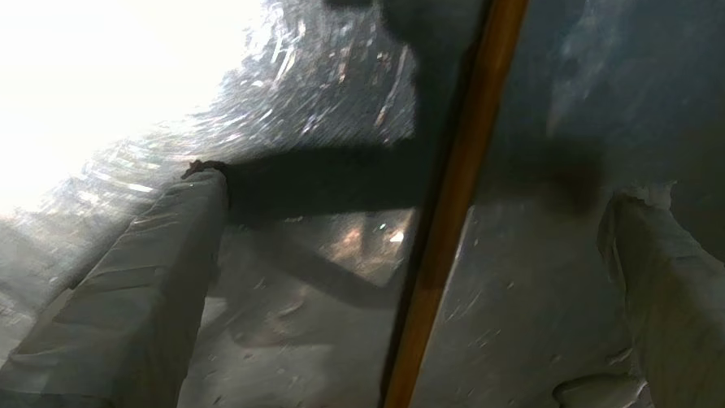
range to the thin brown chopstick @ (445, 214) ... 13 centimeters.
depth to the point at (271, 216) ... 13 centimeters.
farther one between the point at (3, 235) and the point at (584, 349) ... The point at (584, 349).
the point at (307, 243) z-depth ... 13 centimeters.
